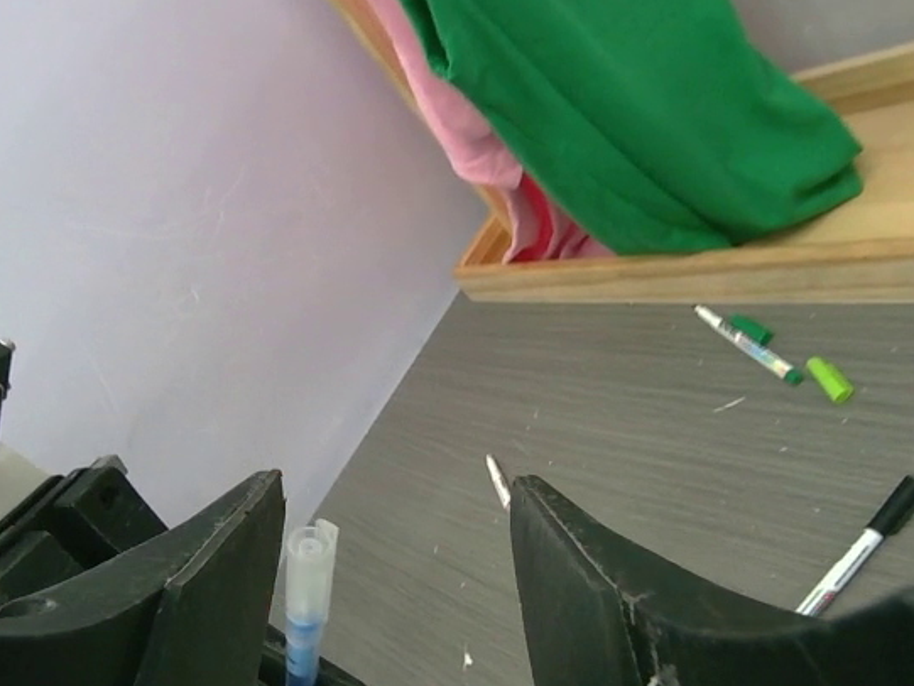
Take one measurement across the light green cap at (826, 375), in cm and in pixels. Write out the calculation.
Actual span ≈ 4.1 cm
Endpoints: (811, 357), (847, 400)
Span in the image = sqrt((847 - 811)^2 + (400 - 357)^2) = 56 px
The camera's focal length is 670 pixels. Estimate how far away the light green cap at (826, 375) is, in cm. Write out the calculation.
Depth = focal length * actual span / span in the image = 670 * 4.1 / 56 = 49.1 cm
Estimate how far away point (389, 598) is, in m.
0.644
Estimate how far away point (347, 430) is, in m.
0.883
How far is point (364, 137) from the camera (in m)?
0.835
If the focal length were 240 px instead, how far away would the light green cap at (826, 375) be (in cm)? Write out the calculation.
Depth = focal length * actual span / span in the image = 240 * 4.1 / 56 = 17.6 cm
